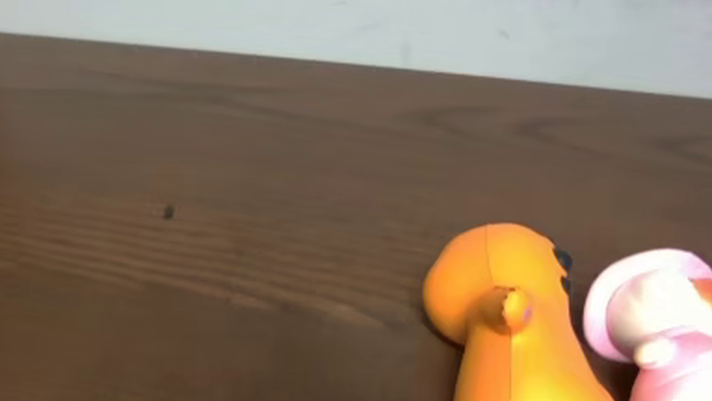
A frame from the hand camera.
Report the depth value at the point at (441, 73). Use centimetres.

Approx. 60.8 cm

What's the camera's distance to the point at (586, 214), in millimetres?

Approx. 422 mm

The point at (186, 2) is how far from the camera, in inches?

Approx. 24.1 in

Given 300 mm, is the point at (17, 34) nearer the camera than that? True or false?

False

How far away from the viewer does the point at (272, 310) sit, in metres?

Approx. 0.330 m

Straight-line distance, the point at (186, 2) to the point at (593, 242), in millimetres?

Approx. 451 mm

